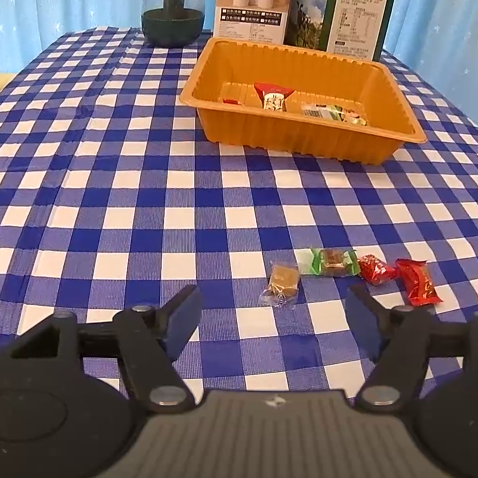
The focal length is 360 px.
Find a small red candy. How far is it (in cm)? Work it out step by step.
Pixel: (374, 269)
Endpoints: (359, 271), (393, 267)
Span in the image = √((393 - 359)² + (271 - 267)²) = 34 px
True span ≈ 2.8 cm
Depth = focal length × true span / span in the image = 360 × 2.8 / 34 = 29.6 cm
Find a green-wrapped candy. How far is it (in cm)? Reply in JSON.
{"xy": [328, 262], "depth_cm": 29.0}
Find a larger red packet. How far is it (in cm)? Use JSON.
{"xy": [418, 281], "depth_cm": 28.4}
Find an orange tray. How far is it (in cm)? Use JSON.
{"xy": [309, 140], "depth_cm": 39.8}
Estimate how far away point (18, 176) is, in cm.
32.1
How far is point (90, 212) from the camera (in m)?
0.305
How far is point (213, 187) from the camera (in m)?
0.357
